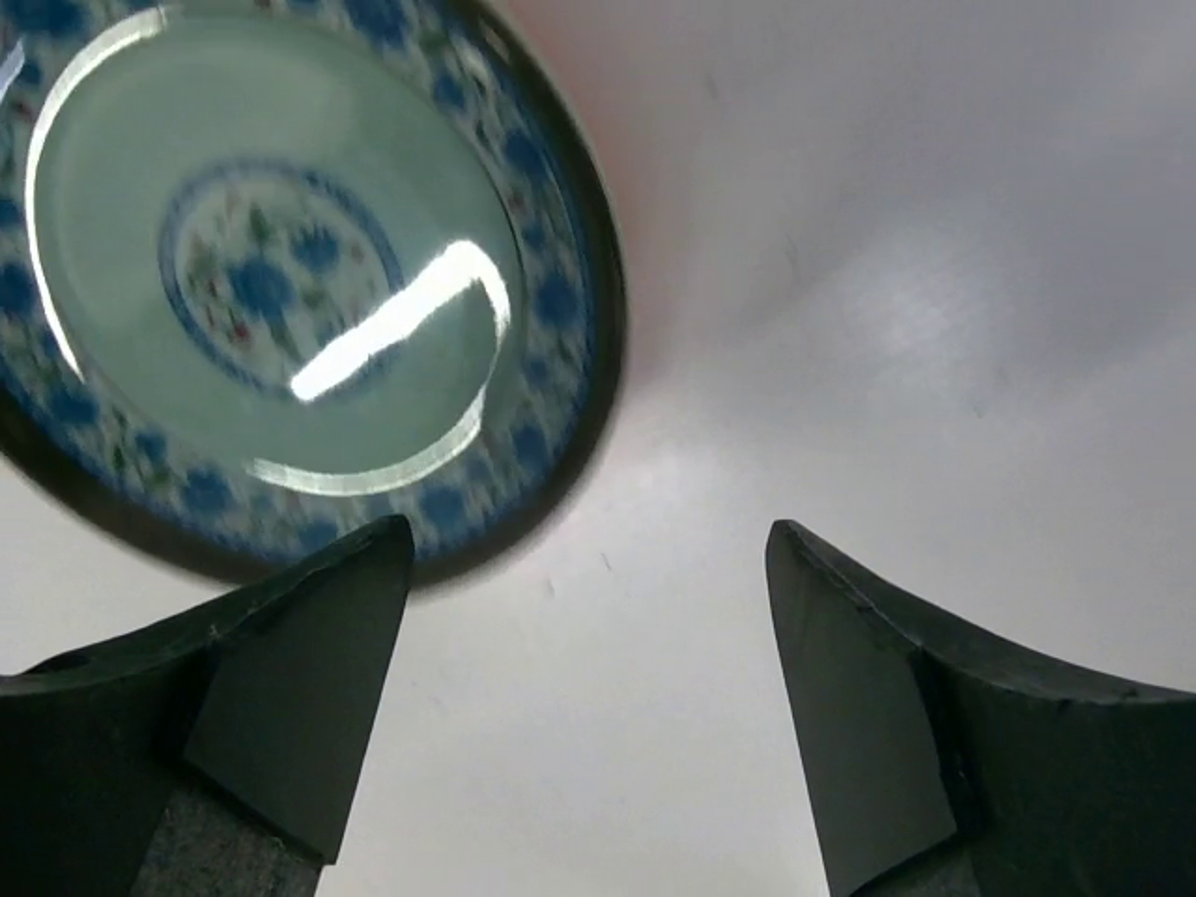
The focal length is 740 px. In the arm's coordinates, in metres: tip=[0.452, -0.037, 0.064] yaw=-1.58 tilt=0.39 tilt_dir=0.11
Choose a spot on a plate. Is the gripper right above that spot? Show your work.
Plate: pixel (313, 281)
Spot straight below the gripper: (594, 484)
Offset right in the picture ≈ -0.059 m
Offset up in the picture ≈ 0.044 m
Picture right, in the arm's axes = (cos(yaw), sin(yaw)) = (cos(-1.58), sin(-1.58)) = (-0.009, -1.000)
Picture up, in the arm's axes = (-sin(yaw), cos(yaw)) = (1.000, -0.009)
Move = offset right × picture right + offset up × picture up = -0.059 × (-0.009, -1.000) + 0.044 × (1.000, -0.009) = (0.045, 0.059) m
Goal = tip + move = (0.452, -0.037) + (0.045, 0.059) = (0.497, 0.022) m
Length of the move = √(0.045² + 0.059²) = 0.074 m
Lined up (within 0.02 m)? 0.074 ≥ 0.02, so no
